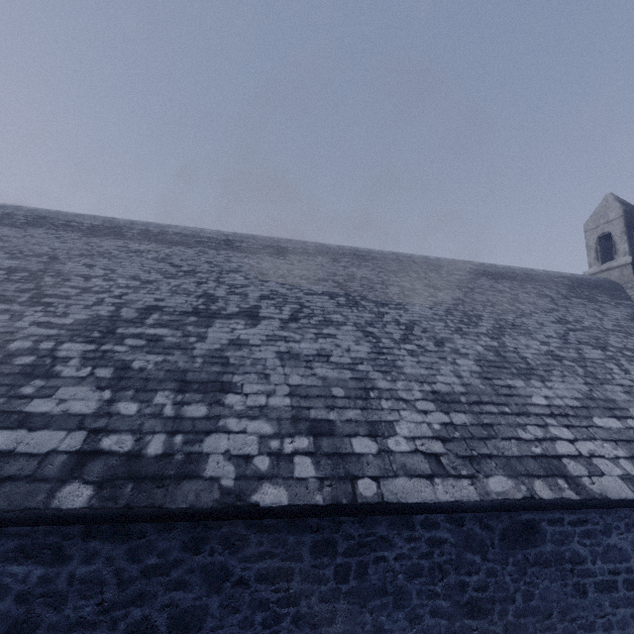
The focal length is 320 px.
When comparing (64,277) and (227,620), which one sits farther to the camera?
(64,277)

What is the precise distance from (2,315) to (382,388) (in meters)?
6.79

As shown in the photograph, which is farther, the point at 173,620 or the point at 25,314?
the point at 25,314

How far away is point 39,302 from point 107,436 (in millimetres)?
3912

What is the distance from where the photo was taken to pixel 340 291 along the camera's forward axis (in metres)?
8.52

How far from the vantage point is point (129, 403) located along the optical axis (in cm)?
436

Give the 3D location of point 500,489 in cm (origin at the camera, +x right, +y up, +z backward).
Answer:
(241, -227, -416)

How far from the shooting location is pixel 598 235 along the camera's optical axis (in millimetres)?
14336

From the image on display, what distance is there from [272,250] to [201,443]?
7657 mm

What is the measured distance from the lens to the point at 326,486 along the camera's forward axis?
3814 mm

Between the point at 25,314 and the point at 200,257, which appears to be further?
the point at 200,257

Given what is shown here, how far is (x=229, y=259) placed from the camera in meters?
9.42

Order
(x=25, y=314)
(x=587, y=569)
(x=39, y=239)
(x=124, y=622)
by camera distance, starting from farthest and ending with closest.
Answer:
1. (x=39, y=239)
2. (x=25, y=314)
3. (x=587, y=569)
4. (x=124, y=622)

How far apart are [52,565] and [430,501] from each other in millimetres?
4128

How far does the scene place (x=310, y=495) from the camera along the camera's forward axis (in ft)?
12.1

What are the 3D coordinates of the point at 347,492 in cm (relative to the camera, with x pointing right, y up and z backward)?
(36, -210, -379)

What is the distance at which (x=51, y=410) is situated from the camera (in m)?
4.08

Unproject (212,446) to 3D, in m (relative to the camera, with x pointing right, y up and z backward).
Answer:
(-1.33, -1.64, -4.03)

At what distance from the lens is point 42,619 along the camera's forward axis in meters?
3.13

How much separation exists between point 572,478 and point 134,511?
5.66m

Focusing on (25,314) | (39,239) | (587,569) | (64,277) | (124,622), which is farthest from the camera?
(39,239)

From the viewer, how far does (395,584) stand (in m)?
3.81

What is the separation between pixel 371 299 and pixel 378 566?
18.9 ft
